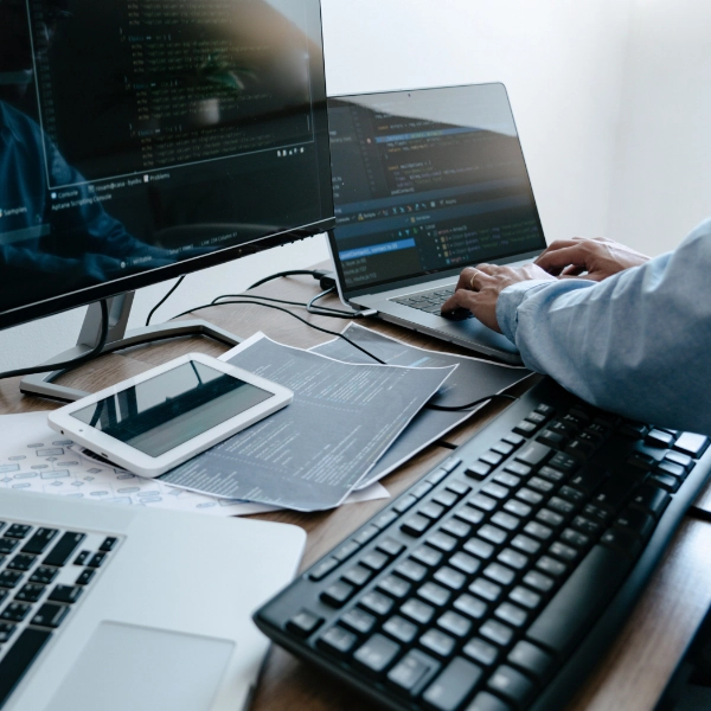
From the camera, how far is the white tablet at column 168, row 412?
=> 1007 millimetres.
how wide the laptop at column 428, row 203 is?
=> 288 millimetres.
From the image, estimate how long the white tablet at column 168, row 412 really is.
=> 208 millimetres.
What is the distance between the laptop at column 428, row 203 and the laptop keyboard at column 431, row 301, measured point to point?
=> 129 millimetres.
